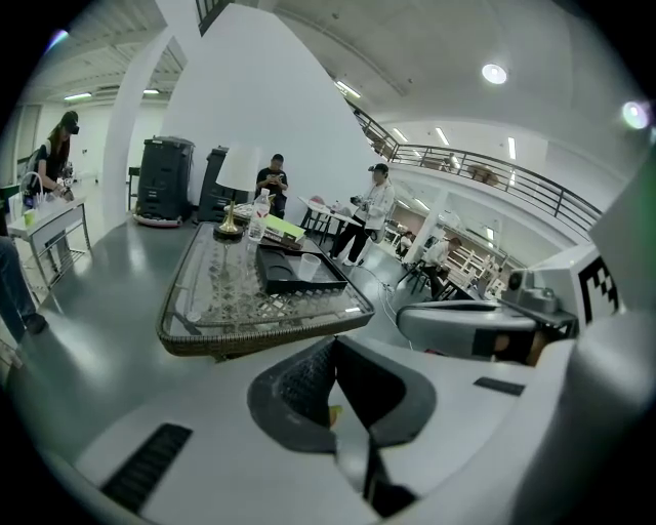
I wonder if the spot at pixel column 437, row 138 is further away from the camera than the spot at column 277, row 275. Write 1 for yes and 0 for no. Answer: 1
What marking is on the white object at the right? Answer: It has a black and white blocky pattern of squares.
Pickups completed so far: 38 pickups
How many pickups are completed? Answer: 38 pickups
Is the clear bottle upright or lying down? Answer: Upright
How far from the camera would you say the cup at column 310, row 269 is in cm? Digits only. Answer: 50.7
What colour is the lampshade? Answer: White
